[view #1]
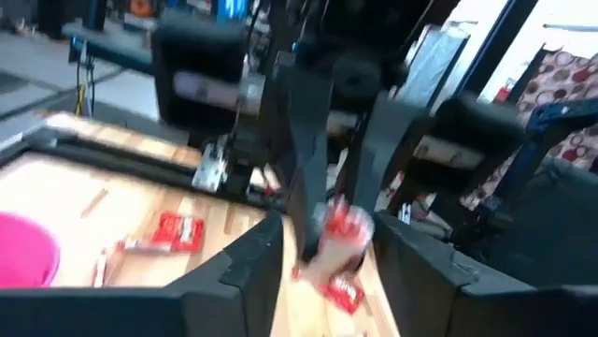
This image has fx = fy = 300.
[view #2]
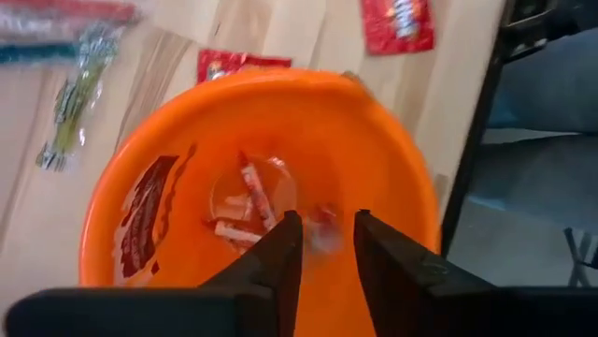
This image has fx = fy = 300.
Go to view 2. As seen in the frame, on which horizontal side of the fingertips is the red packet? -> right
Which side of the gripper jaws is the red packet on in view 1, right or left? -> left
